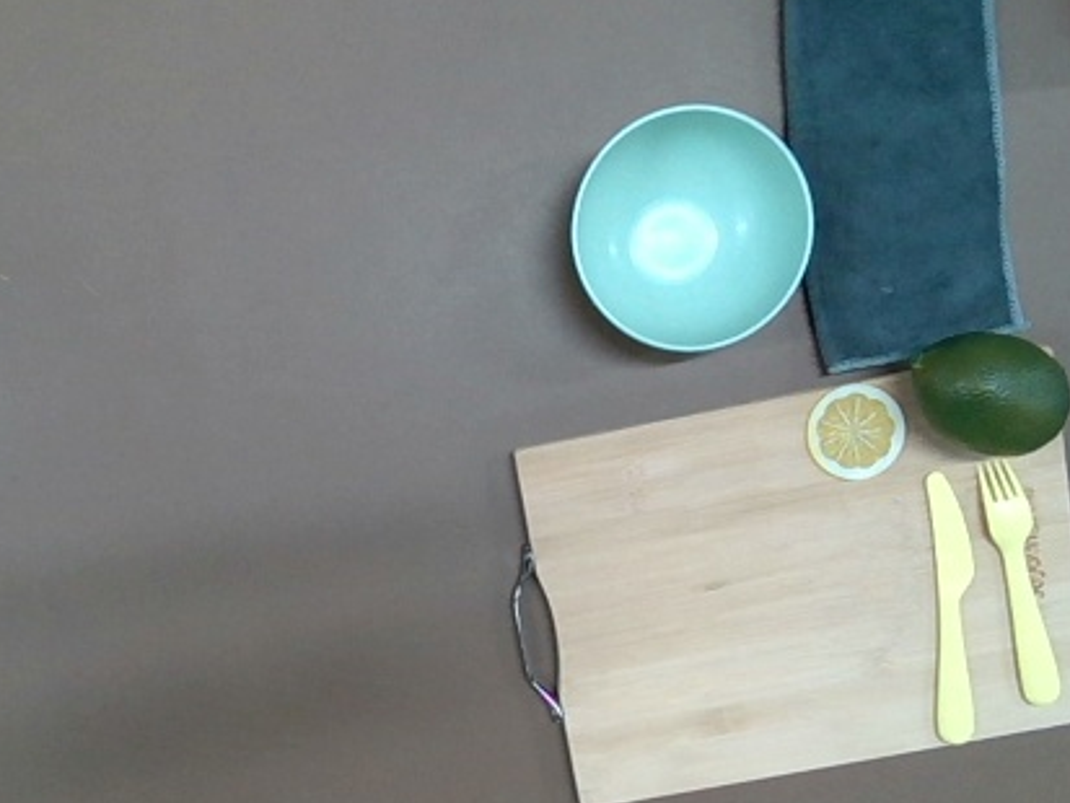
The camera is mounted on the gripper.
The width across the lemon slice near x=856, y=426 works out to 0.058 m.
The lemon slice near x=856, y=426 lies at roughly 0.603 m from the camera.
